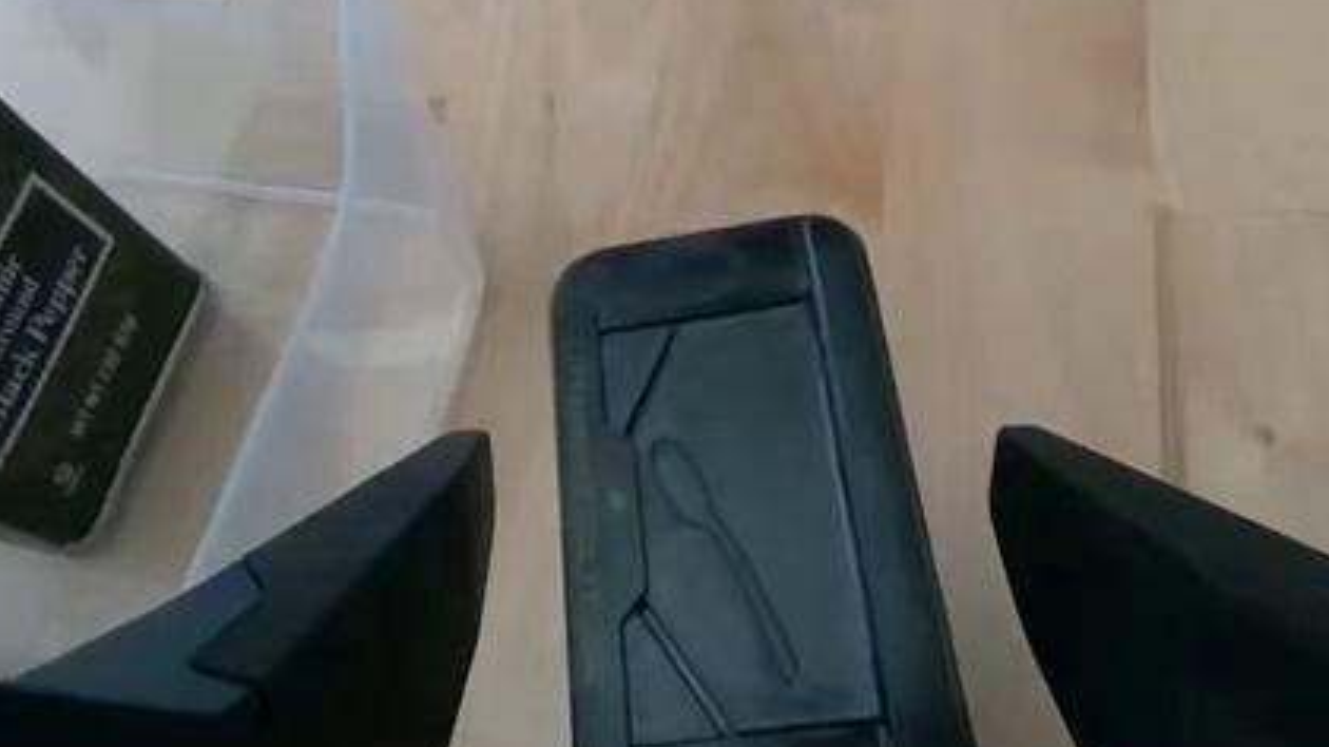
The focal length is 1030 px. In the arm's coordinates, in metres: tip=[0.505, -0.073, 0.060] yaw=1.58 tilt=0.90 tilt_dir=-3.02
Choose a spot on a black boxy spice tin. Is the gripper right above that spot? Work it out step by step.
Black boxy spice tin: pixel (761, 533)
Going straight down, the gripper lands at: (729, 485)
Offset right in the image ≈ 0.004 m
Offset up in the image ≈ -0.013 m
Image right, in the arm's axes = (cos(yaw), sin(yaw)) = (cos(1.58), sin(1.58)) = (-0.009, 1.000)
Image up, in the arm's axes = (-sin(yaw), cos(yaw)) = (-1.000, -0.009)
Move = offset right · image right + offset up · image up = 0.004 · (-0.009, 1.000) + (-0.013) · (-1.000, -0.009) = (0.013, 0.004) m
Goal = tip + move = (0.505, -0.073) + (0.013, 0.004) = (0.518, -0.069) m
Distance to move = √(0.013² + 0.004²) = 0.014 m
Lined up (within 0.02 m)? 0.014 < 0.02, so yes
